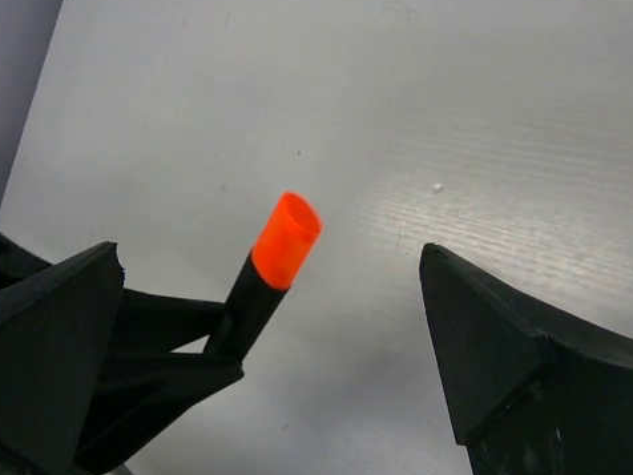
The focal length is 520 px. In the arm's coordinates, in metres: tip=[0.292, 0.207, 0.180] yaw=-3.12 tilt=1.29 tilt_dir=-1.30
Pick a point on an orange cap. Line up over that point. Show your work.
Orange cap: pixel (282, 246)
Where the gripper would land: (485, 304)
Offset right in the image ≈ -0.037 m
Offset up in the image ≈ 0.016 m
Image right, in the arm's axes = (cos(yaw), sin(yaw)) = (cos(-3.12), sin(-3.12)) = (-1.000, -0.022)
Image up, in the arm's axes = (-sin(yaw), cos(yaw)) = (0.022, -1.000)
Move = offset right · image right + offset up · image up = -0.037 · (-1.000, -0.022) + 0.016 · (0.022, -1.000) = (0.037, -0.015) m
New position = tip + move = (0.292, 0.207) + (0.037, -0.015) = (0.329, 0.192) m
Length of the move = √(0.037² + (-0.015)²) = 0.040 m
Already lined up (within 0.02 m)? 0.040 ≥ 0.02, so no
